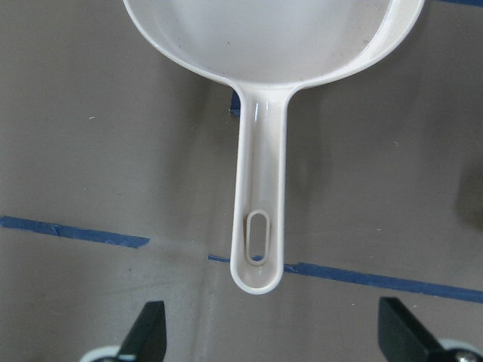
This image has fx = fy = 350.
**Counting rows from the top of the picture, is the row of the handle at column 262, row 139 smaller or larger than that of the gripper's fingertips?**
The row number is smaller for the handle at column 262, row 139.

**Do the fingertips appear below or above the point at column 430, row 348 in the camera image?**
In the camera image, the fingertips are above the point at column 430, row 348.

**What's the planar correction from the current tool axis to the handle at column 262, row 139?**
It's 0.001m to the right and 0.077m up in the gripper's frame.

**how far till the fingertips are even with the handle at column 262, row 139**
0.079m more.

